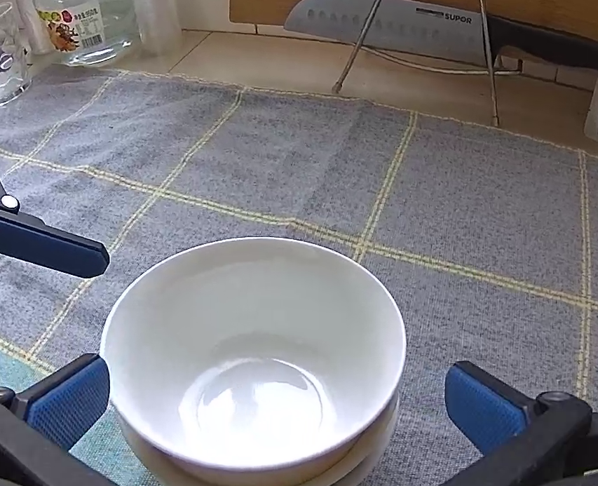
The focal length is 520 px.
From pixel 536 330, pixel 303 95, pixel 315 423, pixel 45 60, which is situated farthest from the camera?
pixel 45 60

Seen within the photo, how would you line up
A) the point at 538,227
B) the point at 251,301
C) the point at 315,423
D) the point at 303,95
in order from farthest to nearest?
the point at 303,95
the point at 538,227
the point at 251,301
the point at 315,423

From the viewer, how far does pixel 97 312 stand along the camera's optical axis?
0.989 ft

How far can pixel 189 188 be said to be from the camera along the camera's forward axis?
377mm

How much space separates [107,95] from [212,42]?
0.465ft

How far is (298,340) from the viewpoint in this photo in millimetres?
202

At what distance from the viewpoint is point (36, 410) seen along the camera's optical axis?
0.092m

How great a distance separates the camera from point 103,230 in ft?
1.147

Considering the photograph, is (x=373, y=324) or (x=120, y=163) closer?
(x=373, y=324)

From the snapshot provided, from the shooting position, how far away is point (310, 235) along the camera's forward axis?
33.6 cm

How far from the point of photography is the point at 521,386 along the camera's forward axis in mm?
256

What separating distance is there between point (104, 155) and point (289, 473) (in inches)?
13.35

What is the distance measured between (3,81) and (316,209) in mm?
382

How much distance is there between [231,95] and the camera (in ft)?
1.487

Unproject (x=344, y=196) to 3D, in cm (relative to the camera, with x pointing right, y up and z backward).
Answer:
(3.2, 3.2, -36.2)

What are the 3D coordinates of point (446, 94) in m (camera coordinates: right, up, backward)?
(0.135, 0.135, -0.451)

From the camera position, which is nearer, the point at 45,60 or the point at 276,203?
the point at 276,203

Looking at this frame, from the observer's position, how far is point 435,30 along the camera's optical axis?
401 millimetres

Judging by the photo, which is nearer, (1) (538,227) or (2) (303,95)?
(1) (538,227)

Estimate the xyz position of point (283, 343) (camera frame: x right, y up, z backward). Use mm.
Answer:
(-6, -40, -203)

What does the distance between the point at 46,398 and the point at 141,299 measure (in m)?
0.087

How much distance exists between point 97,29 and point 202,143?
0.221 meters

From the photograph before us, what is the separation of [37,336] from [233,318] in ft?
0.537
